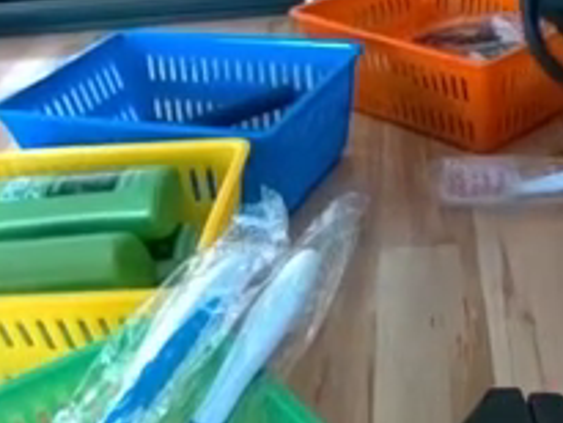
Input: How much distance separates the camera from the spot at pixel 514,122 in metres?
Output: 0.450 m.
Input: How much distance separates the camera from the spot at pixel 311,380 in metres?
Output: 0.321 m.
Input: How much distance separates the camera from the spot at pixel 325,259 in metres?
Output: 0.261 m.
